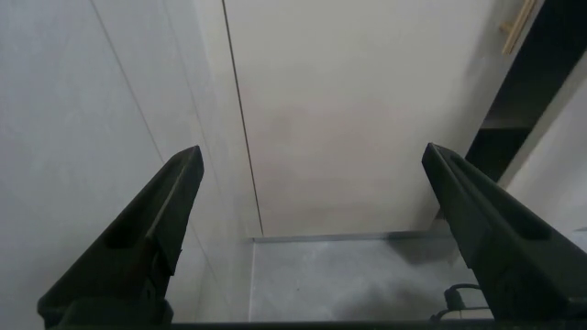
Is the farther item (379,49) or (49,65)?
(379,49)

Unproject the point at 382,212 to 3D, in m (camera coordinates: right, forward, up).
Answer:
(0.201, 0.664, -0.098)

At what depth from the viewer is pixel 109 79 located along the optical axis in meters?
0.17

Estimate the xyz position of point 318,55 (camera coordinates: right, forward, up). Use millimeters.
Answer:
(35, 400, 151)

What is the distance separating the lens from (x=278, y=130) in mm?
491

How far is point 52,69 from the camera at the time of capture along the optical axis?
134 millimetres

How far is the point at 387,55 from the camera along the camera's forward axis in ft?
1.32

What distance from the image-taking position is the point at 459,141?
522mm

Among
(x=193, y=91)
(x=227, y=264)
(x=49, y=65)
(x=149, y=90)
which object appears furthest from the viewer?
(x=227, y=264)

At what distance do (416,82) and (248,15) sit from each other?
0.834ft

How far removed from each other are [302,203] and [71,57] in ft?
1.71

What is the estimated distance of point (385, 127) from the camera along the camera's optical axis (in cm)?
49.4

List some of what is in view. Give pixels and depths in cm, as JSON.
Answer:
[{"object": "grey floor", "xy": [339, 276], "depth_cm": 71.9}]

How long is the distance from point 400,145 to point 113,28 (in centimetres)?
45.9

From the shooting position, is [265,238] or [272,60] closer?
[272,60]

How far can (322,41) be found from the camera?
387 millimetres

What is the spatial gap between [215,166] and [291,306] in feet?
1.36

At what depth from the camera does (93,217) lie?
16.3cm
